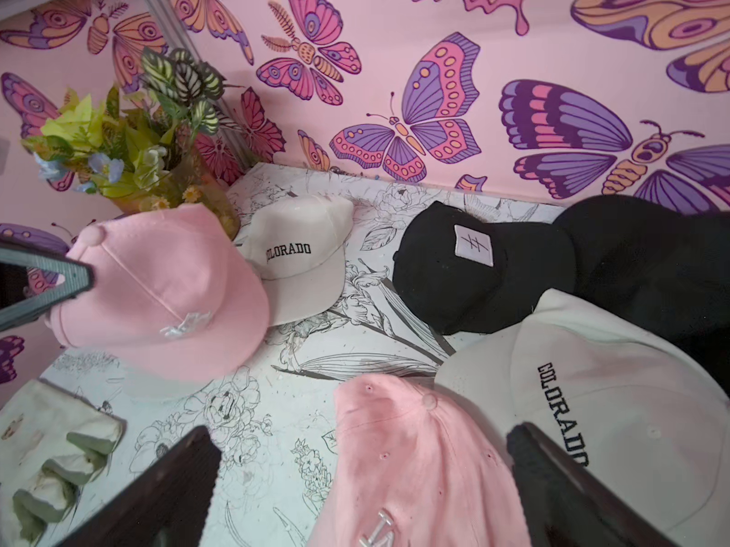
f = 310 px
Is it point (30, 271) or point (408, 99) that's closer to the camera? Point (30, 271).
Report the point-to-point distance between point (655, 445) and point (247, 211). 26.3 inches
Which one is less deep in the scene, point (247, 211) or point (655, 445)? Point (655, 445) is closest.
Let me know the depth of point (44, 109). Maybe 19.6 inches.
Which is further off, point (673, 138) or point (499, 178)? That would be point (499, 178).
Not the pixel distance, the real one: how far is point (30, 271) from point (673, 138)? My estimate is 25.5 inches.
